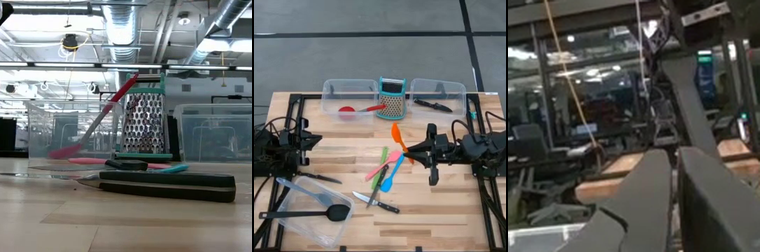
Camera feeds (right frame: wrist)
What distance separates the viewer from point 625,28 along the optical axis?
5187 millimetres

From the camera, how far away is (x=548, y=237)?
0.733m

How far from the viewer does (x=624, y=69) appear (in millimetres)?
5175

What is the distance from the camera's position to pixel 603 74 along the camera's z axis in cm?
518.3

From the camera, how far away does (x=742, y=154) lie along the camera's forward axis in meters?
2.499

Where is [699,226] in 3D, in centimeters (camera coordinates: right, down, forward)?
(1.1, 1.7, 8.5)

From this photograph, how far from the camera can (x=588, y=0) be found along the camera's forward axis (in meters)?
5.208

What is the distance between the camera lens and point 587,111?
204.15 inches

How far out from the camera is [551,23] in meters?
5.224

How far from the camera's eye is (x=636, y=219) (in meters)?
0.073
